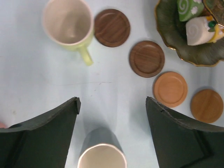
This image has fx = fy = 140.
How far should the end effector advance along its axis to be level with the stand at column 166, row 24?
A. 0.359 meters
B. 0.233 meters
B
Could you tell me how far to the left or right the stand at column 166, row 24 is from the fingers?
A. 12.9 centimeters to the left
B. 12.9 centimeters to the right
B
